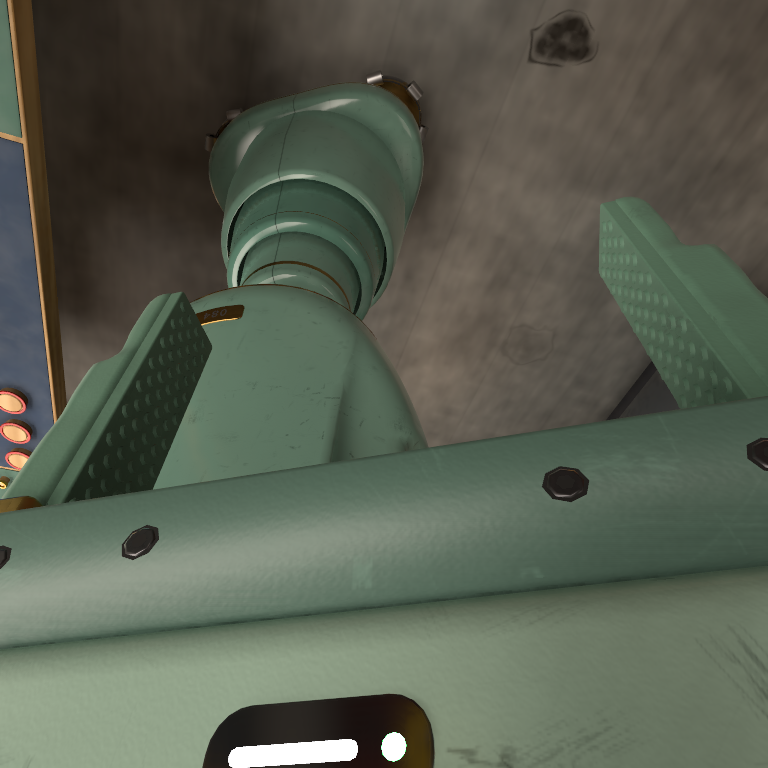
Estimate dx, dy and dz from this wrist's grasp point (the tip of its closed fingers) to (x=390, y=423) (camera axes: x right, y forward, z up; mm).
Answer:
(4, 316, -61)

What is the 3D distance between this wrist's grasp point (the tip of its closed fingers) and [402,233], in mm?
969

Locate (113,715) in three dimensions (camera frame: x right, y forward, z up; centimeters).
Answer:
(-2.5, 5.0, -3.0)

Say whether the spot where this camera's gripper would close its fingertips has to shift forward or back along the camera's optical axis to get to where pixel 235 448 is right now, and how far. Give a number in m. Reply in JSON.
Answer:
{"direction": "forward", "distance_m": 0.286}

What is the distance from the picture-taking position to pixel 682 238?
1529 millimetres

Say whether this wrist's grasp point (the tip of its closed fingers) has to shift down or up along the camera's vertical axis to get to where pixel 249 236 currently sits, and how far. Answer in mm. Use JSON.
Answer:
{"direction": "up", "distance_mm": 200}

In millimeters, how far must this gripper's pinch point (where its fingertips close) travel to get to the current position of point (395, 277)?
1491

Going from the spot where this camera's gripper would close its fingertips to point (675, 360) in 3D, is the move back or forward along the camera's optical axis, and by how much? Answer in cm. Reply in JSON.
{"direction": "back", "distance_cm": 4.8}

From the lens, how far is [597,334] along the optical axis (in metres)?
1.74

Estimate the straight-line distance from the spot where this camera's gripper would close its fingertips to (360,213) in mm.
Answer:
818

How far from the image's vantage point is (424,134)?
123.7cm

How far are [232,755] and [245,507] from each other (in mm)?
27

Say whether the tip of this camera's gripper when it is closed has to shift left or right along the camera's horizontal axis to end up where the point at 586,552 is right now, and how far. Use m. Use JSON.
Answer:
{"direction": "right", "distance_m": 0.018}

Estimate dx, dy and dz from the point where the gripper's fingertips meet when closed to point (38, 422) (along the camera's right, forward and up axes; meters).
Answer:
(-0.517, 0.671, -0.085)

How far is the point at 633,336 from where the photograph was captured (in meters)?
1.74

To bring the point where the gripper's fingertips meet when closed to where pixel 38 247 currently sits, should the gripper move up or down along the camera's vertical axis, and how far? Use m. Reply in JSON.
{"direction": "up", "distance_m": 0.132}

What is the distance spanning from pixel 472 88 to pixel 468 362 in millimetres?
813

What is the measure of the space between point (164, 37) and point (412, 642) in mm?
1512

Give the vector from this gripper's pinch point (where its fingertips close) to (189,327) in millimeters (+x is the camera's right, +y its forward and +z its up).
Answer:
(-55, 2, -12)

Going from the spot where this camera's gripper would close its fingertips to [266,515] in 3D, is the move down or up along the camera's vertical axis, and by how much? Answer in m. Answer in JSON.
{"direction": "down", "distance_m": 0.044}
